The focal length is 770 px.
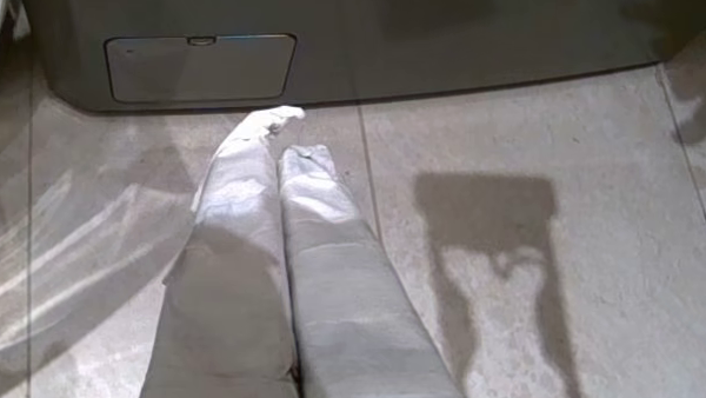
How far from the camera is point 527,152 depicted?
850 millimetres

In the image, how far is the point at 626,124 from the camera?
0.890 m

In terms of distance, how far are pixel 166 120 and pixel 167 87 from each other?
0.227 ft

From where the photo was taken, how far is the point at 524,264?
2.610 feet

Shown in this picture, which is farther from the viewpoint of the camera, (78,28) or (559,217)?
(559,217)

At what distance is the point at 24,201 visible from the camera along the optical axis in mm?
708

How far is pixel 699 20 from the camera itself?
2.725ft

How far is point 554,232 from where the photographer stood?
0.818 metres

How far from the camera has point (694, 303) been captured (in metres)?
0.821

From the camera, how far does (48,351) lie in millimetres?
659

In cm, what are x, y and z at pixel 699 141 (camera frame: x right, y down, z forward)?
(36.5, -6.2, 90.0)

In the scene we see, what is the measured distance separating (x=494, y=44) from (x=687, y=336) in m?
0.338

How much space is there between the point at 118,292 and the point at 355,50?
315 mm

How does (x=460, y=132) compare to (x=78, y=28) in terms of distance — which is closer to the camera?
(x=78, y=28)

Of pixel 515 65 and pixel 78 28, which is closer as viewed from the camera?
pixel 78 28

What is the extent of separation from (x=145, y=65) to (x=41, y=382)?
30.0 cm

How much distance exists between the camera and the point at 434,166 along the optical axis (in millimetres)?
817

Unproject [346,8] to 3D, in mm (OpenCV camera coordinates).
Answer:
(-7, -158, 645)

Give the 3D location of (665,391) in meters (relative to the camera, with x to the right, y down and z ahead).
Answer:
(0.286, 0.180, 0.777)

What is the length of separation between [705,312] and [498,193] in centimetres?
22.6

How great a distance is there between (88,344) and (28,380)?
0.204ft
